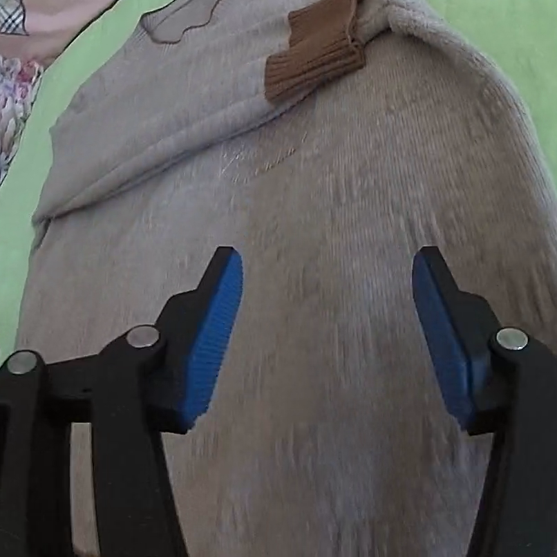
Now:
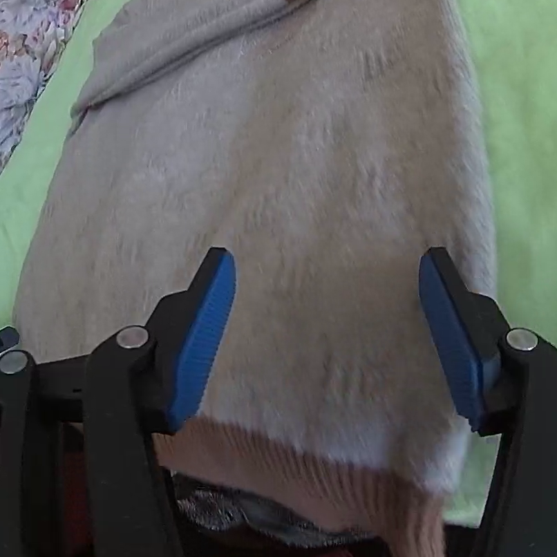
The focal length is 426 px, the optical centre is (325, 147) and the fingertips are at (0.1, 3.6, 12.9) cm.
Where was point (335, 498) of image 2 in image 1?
out of view
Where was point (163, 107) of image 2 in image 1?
[133, 243]
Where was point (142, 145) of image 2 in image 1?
[114, 292]
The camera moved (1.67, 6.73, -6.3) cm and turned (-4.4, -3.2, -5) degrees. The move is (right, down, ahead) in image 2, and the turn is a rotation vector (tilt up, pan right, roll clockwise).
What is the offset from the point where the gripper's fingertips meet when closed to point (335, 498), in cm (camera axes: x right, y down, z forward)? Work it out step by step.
Same point in image 1: out of view, so can't triangulate
Estimated depth ~ 10.5 cm
Right of the camera ~ 0.3 cm
Down from the camera ~ 11.6 cm
From the fingertips = (right, down, depth) - fingertips = (0.3, 11.6, 10.5) - (0.1, 3.6, 12.9) = (0.2, 8.0, -2.4) cm
Between the fingers? no
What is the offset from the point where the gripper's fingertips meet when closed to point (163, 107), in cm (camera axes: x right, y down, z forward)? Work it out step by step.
Same point in image 1: (133, 243)
Lens distortion: too large to triangulate
Estimated depth ~ 33.6 cm
Right of the camera ~ -13.5 cm
Down from the camera ~ -3.3 cm
From the fingertips = (right, down, depth) - fingertips = (-13.5, -3.3, 33.6) - (0.1, 3.6, 12.9) = (-13.6, -6.9, 20.7) cm
Between the fingers? no
